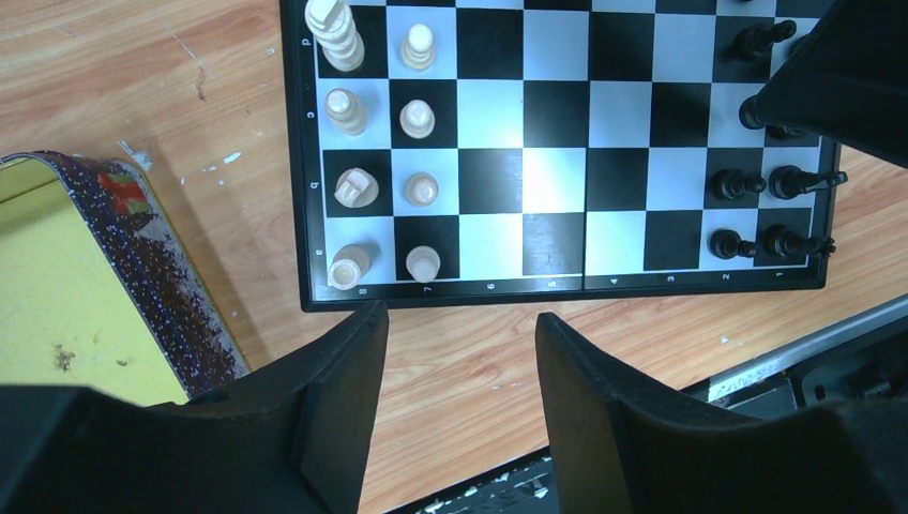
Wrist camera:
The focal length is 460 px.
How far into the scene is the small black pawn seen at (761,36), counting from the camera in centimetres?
22.0 cm
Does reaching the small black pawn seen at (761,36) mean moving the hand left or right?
right
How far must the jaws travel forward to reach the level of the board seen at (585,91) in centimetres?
12.5 cm
